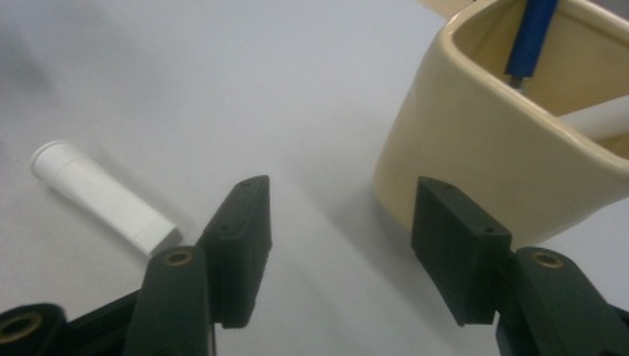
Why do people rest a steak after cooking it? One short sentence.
Resting helps the meat hold onto its juices when it's cut.
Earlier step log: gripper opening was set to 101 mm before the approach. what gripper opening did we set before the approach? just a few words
101 mm
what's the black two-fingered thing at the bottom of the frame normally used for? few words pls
Gripping and picking up objects
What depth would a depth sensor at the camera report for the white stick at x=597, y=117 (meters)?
0.112
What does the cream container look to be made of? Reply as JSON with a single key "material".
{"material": "glazed ceramic"}
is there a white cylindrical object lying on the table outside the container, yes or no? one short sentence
Yes, a white cylindrical object is lying on the table.
